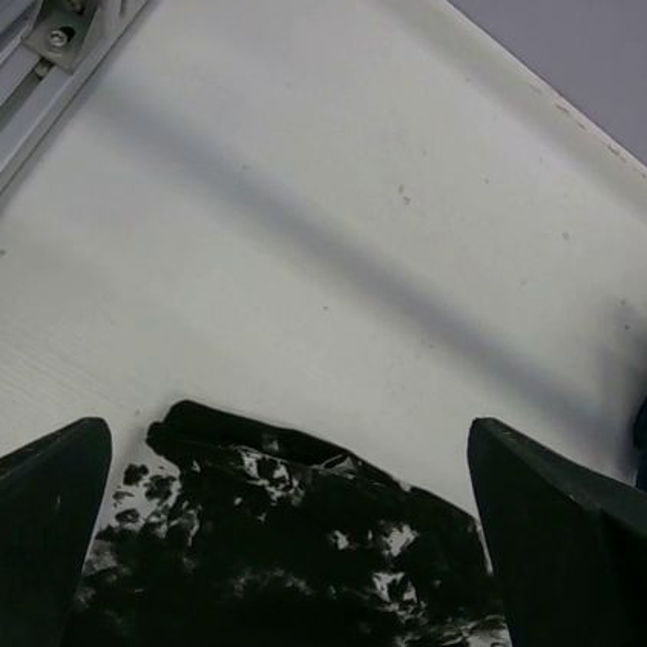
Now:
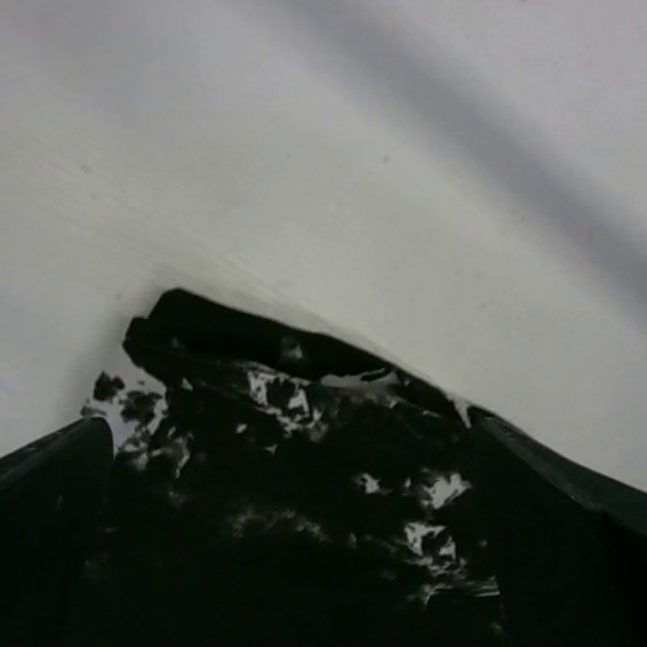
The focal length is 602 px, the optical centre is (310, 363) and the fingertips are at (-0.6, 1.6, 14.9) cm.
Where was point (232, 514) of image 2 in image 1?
[233, 576]
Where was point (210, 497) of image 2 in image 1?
[216, 562]
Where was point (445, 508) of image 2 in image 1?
[402, 555]
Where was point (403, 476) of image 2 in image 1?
[366, 529]
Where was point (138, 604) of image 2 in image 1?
out of view
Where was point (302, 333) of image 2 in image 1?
[278, 429]
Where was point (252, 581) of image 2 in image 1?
[253, 637]
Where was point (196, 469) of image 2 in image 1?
[205, 538]
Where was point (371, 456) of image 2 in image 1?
[340, 512]
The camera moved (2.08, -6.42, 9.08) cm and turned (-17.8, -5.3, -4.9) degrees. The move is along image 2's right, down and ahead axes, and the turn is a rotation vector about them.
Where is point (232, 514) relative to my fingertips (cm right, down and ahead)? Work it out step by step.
Match in image 1: (233, 576)
Lens distortion: small
Without the rotation = (233, 576) rotated by (17.8, 5.3, 4.9) degrees = (283, 375)
Shift in y = 375 - 514 = -139 px
Pixels from centre = 375 - 363 = 12 px
Depth = (focal length · move down - pixels from centre · move ahead) / shift = (602 · (-6.42) - 12 · 9.08) / (-139) = (-3864.84 - 108.96) / (-139) = -3973.8 / (-139) = 28.6 cm
Right of the camera = (x - centre x) · depth / focal length = (232 - 310) · 28.6 / 602 = -3.7 cm
Down from the camera = (y - centre y) · depth / focal length = (514 - 363) · 28.6 / 602 = 7.2 cm
Offset = (right, down, depth) - fingertips = (-3.7, 7.2, 28.6) - (-0.6, 1.6, 14.9) = (-3.1, 5.6, 13.7) cm
Would closing now pinch that exact spot? no
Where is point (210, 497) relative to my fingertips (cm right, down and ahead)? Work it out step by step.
Match in image 1: (216, 562)
Lens distortion: small
Without the rotation = (216, 562) rotated by (17.8, 5.3, 4.9) degrees = (268, 361)
Shift in y = 361 - 497 = -136 px
Pixels from centre = 361 - 363 = -2 px
Depth = (focal length · move down - pixels from centre · move ahead) / shift = (602 · (-6.42) - (-2) · 9.08) / (-136) = (-3864.84 - (-18.16)) / (-136) = -3846.68 / (-136) = 28.3 cm
Right of the camera = (x - centre x) · depth / focal length = (210 - 310) · 28.3 / 602 = -4.7 cm
Down from the camera = (y - centre y) · depth / focal length = (497 - 363) · 28.3 / 602 = 6.3 cm
Offset = (right, down, depth) - fingertips = (-4.7, 6.3, 28.3) - (-0.6, 1.6, 14.9) = (-4.1, 4.7, 13.4) cm
Would closing now pinch that exact spot? no
